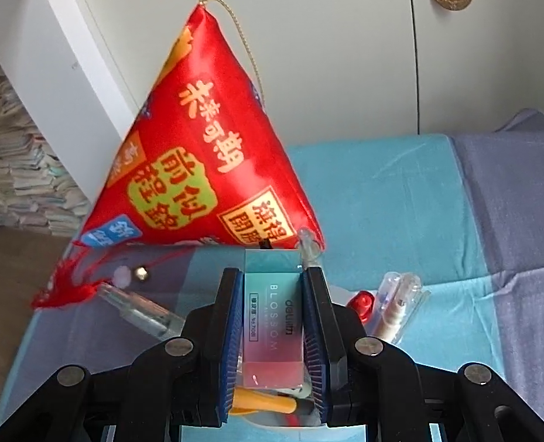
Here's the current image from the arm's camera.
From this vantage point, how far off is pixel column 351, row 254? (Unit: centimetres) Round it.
Looks like 29 cm.

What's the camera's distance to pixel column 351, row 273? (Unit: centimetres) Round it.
Depth: 28 cm.

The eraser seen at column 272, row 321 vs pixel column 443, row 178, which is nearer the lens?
That would be the eraser seen at column 272, row 321.

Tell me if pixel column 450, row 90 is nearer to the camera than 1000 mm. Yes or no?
yes

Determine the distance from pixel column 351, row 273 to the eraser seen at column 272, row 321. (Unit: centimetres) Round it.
Approximately 17 cm.

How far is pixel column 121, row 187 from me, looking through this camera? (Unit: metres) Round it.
0.26 m from the camera.

